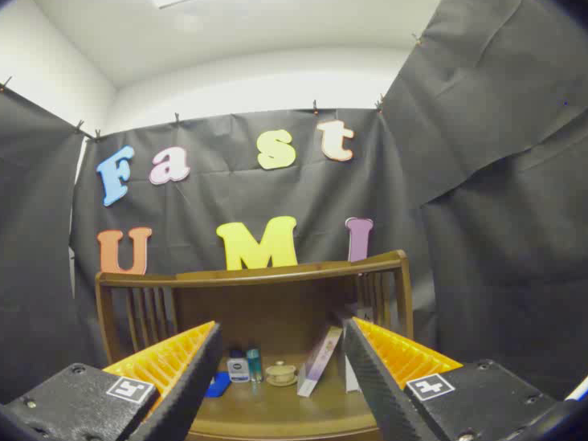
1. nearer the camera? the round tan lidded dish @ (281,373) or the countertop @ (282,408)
the countertop
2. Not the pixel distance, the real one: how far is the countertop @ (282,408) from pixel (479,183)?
roughly 39.0 inches
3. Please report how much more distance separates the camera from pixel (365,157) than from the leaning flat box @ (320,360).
roughly 31.7 inches
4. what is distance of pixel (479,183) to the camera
roughly 28.9 inches
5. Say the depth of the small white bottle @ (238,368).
roughly 23.5 inches
